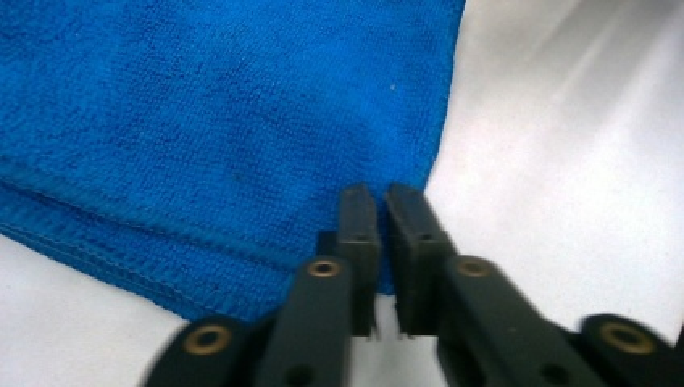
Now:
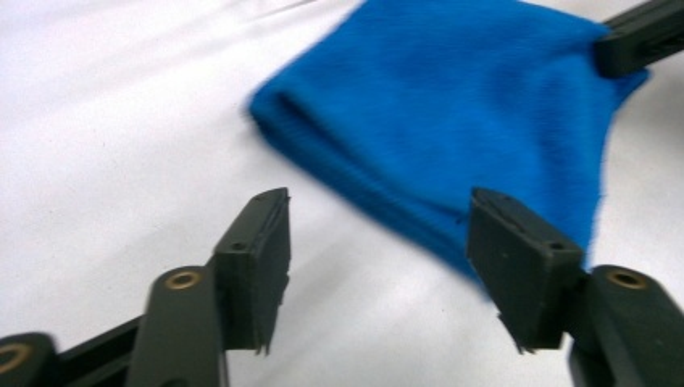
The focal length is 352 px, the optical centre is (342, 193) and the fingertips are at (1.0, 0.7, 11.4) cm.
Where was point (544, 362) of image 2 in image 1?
[416, 355]
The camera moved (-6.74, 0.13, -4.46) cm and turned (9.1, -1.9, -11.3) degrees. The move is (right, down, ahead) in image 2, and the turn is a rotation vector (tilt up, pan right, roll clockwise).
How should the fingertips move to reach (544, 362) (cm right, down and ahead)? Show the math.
Same point in image 1: (416, 355)
Lens distortion: small
Corrected for the turn = (416, 355) rotated by (-9.1, 1.9, 11.3) degrees = (393, 444)
Shift in x = 393 - 544 = -151 px
Pixels from centre = 393 - 342 = 51 px
Depth = (focal length · move right - pixels from centre · move ahead) / shift = (352 · (-6.74) - 51 · (-4.46)) / (-151) = (-2372.48 - (-227.46)) / (-151) = -2145.02 / (-151) = 14.2 cm
Right of the camera ≈ 8.3 cm
Down from the camera ≈ 6.9 cm
From the fingertips = (right, down, depth) - fingertips = (8.3, 6.9, 14.2) - (1.0, 0.7, 11.4) = (7.3, 6.2, 2.8) cm
Between the fingers? no
